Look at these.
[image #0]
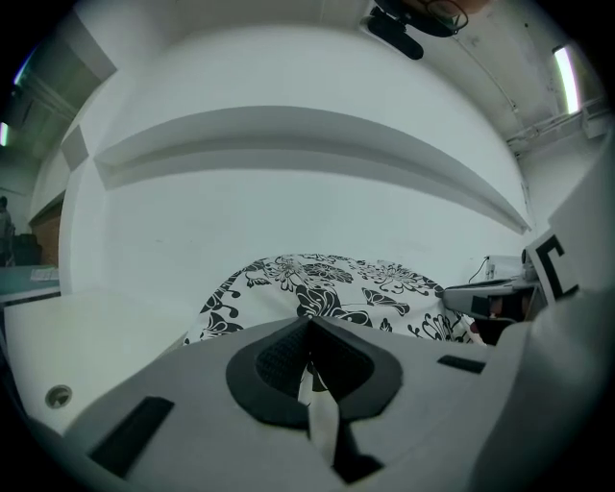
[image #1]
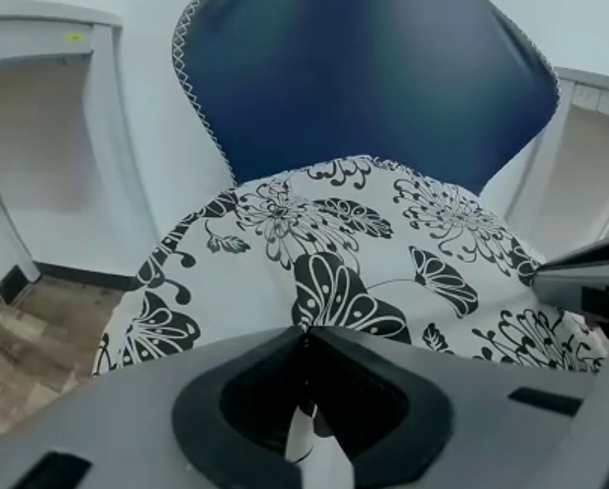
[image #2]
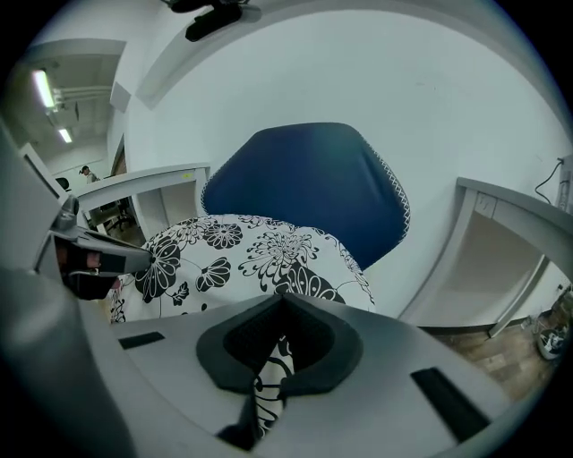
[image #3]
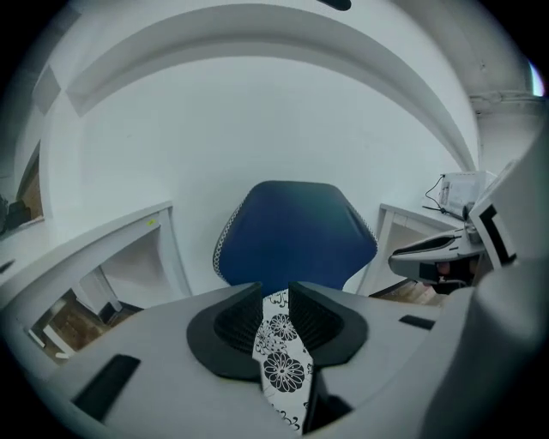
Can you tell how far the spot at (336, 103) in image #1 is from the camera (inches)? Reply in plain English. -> The scene depth at the spot at (336, 103) in image #1 is 8.6 inches.
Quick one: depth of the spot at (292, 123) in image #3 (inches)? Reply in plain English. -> The spot at (292, 123) in image #3 lies at roughly 15.2 inches from the camera.
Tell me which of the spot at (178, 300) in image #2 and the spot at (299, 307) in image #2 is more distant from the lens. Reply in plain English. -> When the spot at (178, 300) in image #2 and the spot at (299, 307) in image #2 are compared by camera distance, the farther is the spot at (178, 300) in image #2.
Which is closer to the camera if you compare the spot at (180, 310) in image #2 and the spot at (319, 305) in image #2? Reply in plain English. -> Of the spot at (180, 310) in image #2 and the spot at (319, 305) in image #2, the camera is closer to the spot at (319, 305) in image #2.
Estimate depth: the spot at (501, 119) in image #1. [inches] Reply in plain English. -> The scene depth at the spot at (501, 119) in image #1 is 8.6 inches.
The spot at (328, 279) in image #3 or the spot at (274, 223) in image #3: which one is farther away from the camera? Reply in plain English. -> Of the two, the spot at (328, 279) in image #3 and the spot at (274, 223) in image #3, the farther is the spot at (328, 279) in image #3.
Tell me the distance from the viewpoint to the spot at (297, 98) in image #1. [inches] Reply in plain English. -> From the lens, the spot at (297, 98) in image #1 is about 8.3 inches away.
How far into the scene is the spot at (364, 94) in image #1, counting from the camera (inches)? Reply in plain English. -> The spot at (364, 94) in image #1 sits 8.4 inches from the camera.
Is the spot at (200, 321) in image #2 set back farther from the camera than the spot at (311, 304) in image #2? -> no
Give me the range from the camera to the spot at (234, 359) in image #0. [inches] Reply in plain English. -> The distance between the lens and the spot at (234, 359) in image #0 is 2.1 inches.
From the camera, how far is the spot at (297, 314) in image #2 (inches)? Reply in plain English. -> The photo places the spot at (297, 314) in image #2 at a depth of 3.3 inches.
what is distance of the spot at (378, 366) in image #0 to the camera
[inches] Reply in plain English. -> The scene depth at the spot at (378, 366) in image #0 is 1.9 inches.
